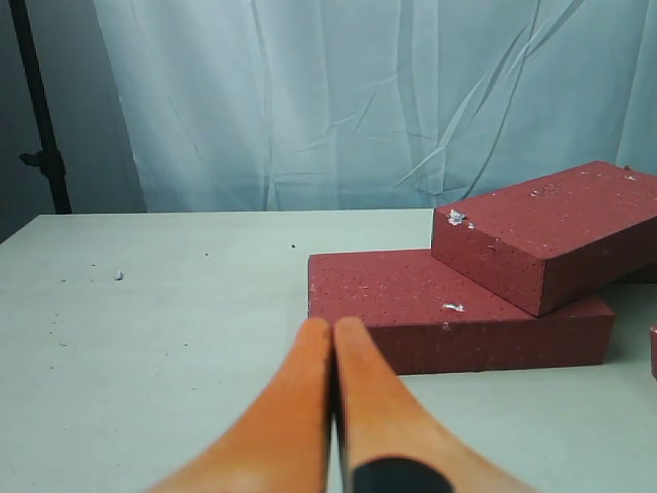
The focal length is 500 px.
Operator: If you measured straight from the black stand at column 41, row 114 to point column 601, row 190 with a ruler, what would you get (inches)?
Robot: Roughly 27.3 inches in a straight line.
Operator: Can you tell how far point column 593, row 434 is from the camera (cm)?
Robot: About 35.0 centimetres.
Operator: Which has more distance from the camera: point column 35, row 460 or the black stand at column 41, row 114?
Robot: The black stand at column 41, row 114 is deeper.
